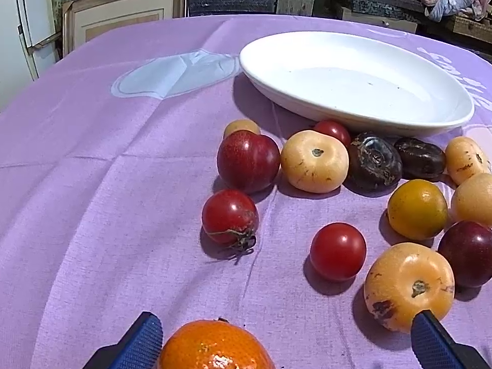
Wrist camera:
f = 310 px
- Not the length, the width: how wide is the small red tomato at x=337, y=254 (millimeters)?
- About 28 mm.
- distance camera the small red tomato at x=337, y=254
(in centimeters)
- About 15.2 cm.
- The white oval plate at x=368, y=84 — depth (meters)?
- About 0.328 m.
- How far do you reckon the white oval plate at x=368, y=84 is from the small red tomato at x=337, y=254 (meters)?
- About 0.262 m.
